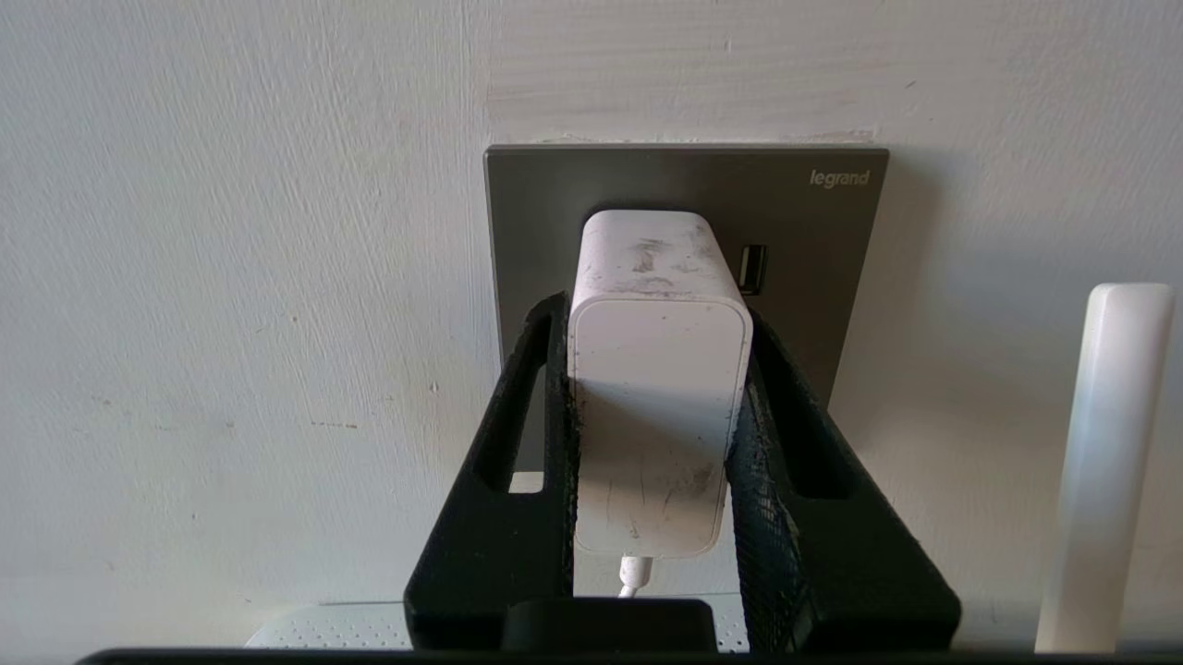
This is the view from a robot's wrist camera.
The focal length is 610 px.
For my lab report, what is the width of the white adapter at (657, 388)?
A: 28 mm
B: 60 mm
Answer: A
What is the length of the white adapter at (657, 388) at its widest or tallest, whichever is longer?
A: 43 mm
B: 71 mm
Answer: B
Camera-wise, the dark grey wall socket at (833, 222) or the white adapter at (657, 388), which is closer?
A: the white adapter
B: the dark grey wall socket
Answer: A
